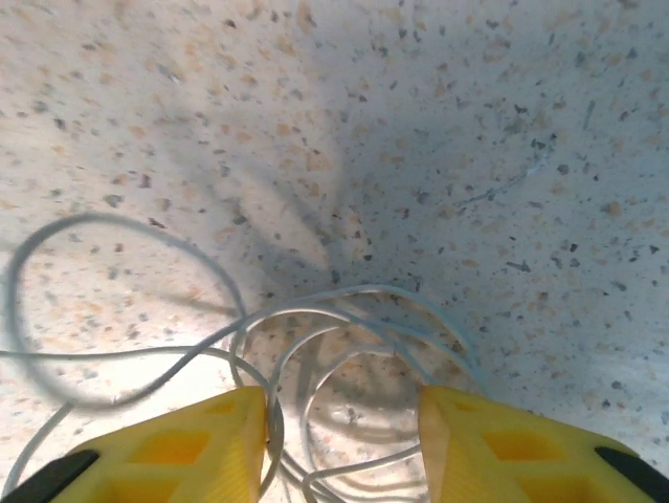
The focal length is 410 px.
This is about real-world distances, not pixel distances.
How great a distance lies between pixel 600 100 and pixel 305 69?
62mm

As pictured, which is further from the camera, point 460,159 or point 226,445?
point 460,159

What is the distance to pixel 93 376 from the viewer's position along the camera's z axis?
11.0cm

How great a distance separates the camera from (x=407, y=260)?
3.72 inches

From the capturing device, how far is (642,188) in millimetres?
86

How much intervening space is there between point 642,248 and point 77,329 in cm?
13.8

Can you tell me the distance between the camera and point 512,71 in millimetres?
84

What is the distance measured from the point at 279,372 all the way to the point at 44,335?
64 millimetres

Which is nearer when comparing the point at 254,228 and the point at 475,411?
the point at 475,411

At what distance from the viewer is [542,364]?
0.315ft

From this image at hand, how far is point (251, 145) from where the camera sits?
0.09 m

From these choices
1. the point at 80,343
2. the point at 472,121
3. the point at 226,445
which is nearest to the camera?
the point at 226,445

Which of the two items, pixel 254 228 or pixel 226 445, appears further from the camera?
pixel 254 228

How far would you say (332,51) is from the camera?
0.09 m

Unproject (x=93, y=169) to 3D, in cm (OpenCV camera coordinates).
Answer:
(-5.8, -2.0, 9.8)

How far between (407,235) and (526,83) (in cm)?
4.0

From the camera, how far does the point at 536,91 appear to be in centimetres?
8.5

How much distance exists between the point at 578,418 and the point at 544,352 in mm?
20

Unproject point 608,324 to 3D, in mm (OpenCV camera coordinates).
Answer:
(63, 17, 93)

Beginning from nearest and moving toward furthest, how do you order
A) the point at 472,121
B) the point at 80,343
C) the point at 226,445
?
the point at 226,445 < the point at 472,121 < the point at 80,343

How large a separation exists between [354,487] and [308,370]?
0.118 feet

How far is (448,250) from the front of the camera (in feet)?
0.31

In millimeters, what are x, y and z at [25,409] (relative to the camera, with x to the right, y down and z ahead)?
(-87, 44, 114)
